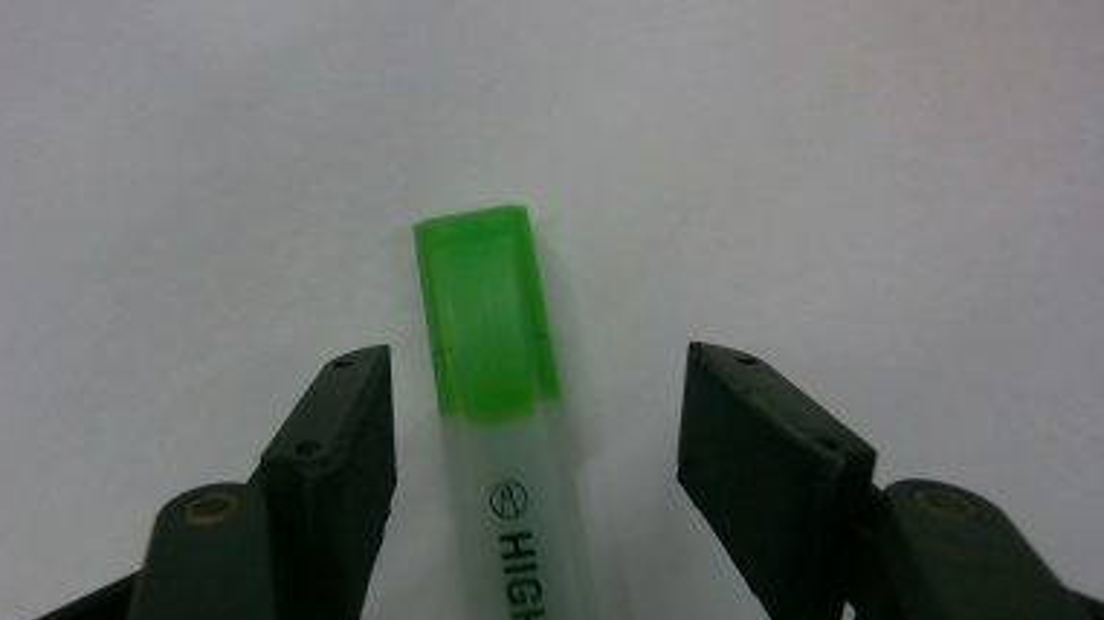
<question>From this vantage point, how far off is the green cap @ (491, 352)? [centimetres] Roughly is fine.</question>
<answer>It's roughly 13 cm from the lens.</answer>
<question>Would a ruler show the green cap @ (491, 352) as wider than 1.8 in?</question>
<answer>No.</answer>
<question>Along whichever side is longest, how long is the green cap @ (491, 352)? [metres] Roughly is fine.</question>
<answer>close to 0.04 m</answer>
